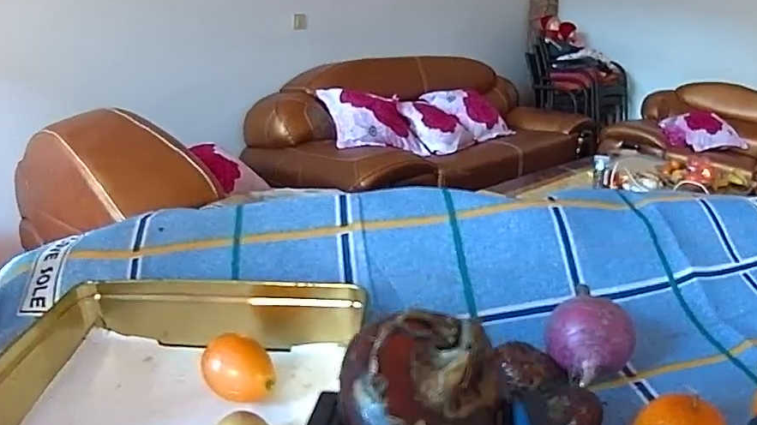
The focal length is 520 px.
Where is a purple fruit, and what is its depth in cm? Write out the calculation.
Pixel: (587, 333)
Opposite edges: (563, 367), (619, 305)
Apparent size = sqrt((619 - 563)**2 + (367 - 305)**2) = 84 px
True size ~ 4.6 cm
Depth = focal length * true size / apparent size = 520 * 4.6 / 84 = 28.5 cm
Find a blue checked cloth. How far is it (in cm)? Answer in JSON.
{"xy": [742, 272], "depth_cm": 37.3}
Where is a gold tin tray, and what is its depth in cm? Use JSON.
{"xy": [15, 358], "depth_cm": 21.8}
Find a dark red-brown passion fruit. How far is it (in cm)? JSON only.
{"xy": [422, 405], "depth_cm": 10.1}
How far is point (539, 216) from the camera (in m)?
0.373
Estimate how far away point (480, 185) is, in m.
2.528
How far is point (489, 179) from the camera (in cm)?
257.6
